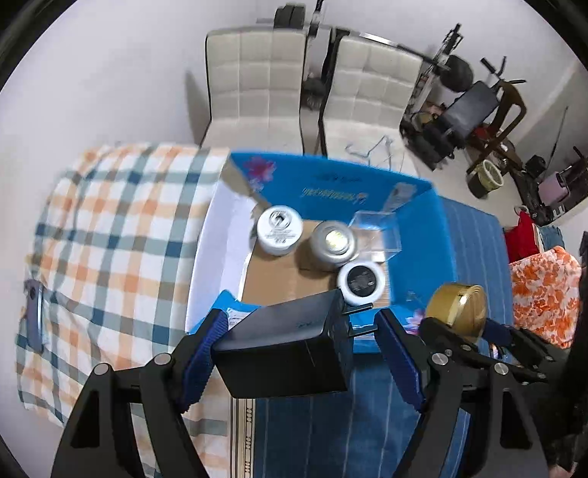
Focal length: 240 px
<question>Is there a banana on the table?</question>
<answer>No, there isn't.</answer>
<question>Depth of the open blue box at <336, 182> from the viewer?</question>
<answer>35.3 centimeters</answer>
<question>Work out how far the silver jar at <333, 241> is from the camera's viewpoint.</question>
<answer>34.1 centimeters</answer>
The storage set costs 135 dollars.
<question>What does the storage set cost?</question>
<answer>135 dollars</answer>
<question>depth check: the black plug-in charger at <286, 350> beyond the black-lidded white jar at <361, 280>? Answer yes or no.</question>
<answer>No</answer>
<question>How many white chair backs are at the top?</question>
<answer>There are two white chair backs.</answer>
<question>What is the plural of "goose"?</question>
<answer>Geese</answer>
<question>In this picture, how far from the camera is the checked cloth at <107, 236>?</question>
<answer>35.9 centimeters</answer>
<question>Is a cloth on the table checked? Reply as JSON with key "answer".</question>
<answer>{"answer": "yes"}</answer>
